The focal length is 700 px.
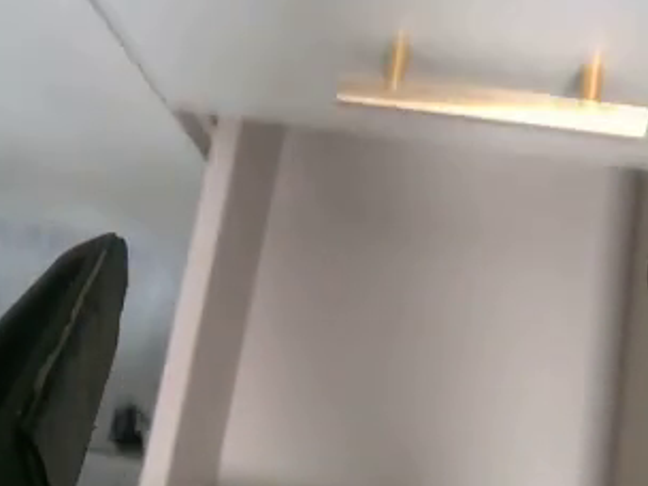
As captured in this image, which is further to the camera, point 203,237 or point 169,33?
point 203,237

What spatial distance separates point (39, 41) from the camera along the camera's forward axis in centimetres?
38.0

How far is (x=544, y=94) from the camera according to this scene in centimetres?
35.4

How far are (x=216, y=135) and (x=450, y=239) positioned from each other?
8.87 inches

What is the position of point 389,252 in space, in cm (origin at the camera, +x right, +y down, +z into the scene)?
(5.6, 0.9, 60.7)

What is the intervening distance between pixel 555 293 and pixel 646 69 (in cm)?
29.5

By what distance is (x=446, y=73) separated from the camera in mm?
351

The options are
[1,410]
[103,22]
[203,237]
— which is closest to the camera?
[1,410]

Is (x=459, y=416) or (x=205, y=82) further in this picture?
(x=459, y=416)

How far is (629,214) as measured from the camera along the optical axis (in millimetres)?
571

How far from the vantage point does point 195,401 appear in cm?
48.2

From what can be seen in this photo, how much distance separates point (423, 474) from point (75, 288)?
0.507 metres

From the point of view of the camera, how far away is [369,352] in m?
0.590

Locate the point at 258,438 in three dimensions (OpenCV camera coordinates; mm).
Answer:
(-55, 166, 583)

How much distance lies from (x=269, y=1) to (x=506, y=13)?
0.336 feet

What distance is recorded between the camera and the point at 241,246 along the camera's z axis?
544mm

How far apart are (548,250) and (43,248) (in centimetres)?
73.4

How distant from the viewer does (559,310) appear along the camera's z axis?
0.580 meters

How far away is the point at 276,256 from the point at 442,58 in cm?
30.7

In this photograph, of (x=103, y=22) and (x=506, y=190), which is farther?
(x=506, y=190)

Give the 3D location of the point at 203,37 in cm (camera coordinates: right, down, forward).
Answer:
(-6.0, -10.2, 35.1)

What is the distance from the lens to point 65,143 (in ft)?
1.765

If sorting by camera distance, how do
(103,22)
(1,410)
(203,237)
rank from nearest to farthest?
(1,410)
(103,22)
(203,237)
